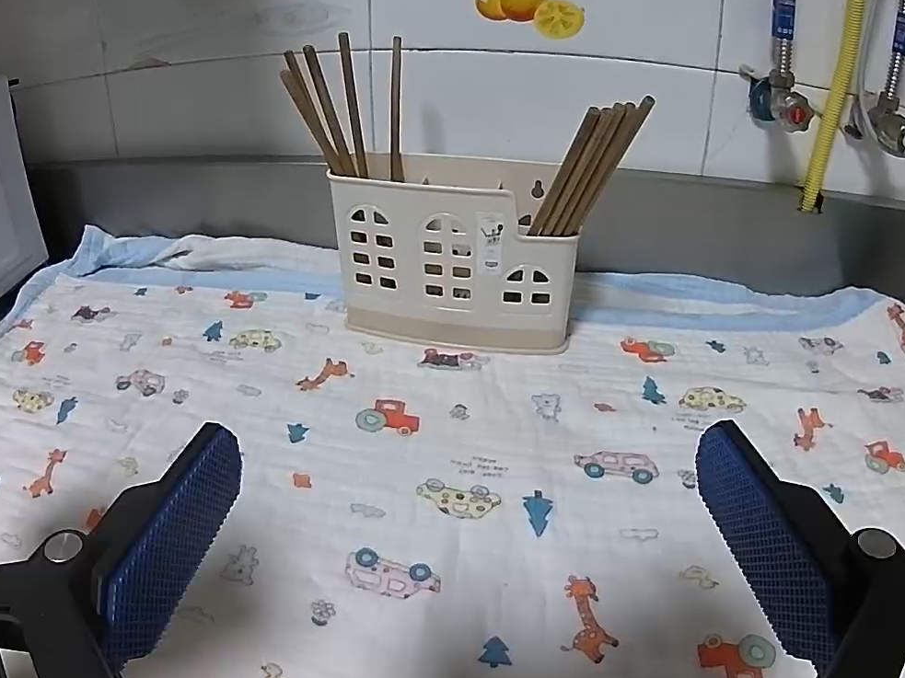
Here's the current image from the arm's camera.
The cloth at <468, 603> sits 26.6 centimeters from the camera.
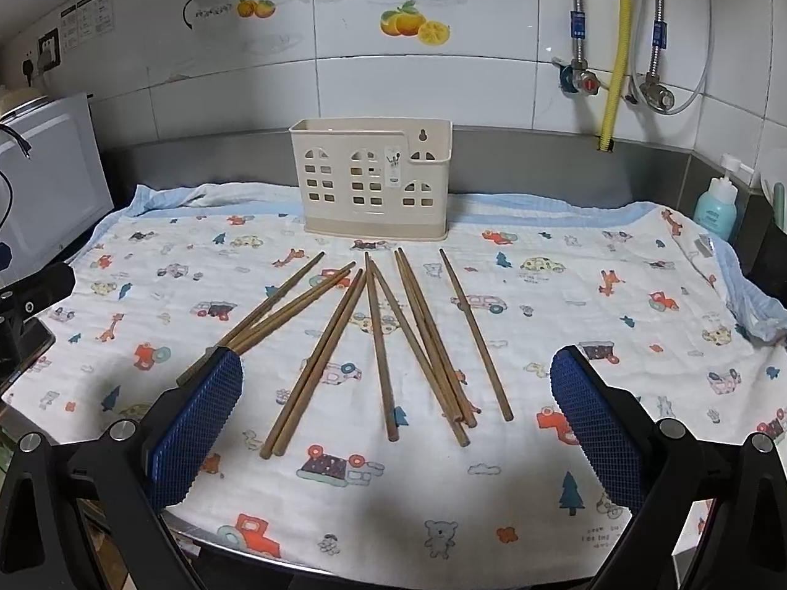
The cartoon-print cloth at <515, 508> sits 19.3 centimeters from the camera.
